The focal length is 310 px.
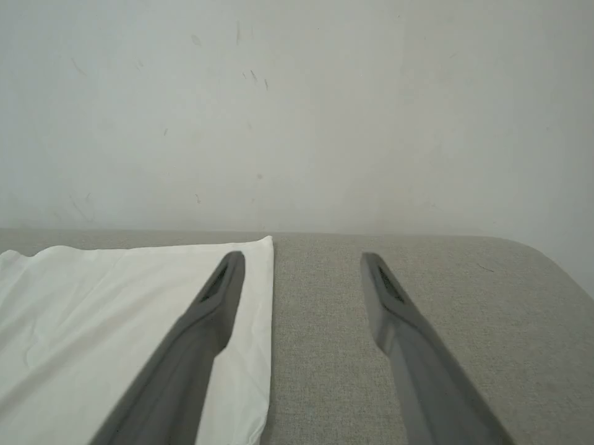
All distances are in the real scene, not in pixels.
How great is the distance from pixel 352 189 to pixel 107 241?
39.8cm

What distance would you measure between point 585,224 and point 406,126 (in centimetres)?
39.6

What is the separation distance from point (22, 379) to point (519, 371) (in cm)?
42.1

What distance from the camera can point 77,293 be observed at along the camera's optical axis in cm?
33.6

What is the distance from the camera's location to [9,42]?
0.454 meters

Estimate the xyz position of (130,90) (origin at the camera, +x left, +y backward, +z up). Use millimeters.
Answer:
(265, -483, 210)

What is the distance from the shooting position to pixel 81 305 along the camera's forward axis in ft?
1.051

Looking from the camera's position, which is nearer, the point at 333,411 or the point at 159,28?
the point at 333,411

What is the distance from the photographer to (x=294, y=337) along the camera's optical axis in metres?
0.284

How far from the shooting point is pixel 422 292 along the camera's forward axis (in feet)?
1.113

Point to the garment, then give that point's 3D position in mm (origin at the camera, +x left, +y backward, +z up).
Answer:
(63, 322), at (231, -300, -99)

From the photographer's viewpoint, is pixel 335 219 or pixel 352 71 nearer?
pixel 352 71

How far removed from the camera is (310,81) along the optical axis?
1.487ft

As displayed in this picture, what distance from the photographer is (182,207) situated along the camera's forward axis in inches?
23.55

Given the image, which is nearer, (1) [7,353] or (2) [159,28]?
(1) [7,353]

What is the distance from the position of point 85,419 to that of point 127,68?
0.465 metres

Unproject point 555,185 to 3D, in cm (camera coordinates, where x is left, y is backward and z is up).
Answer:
(-44.3, -50.4, 6.3)

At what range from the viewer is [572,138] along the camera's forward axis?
0.459m
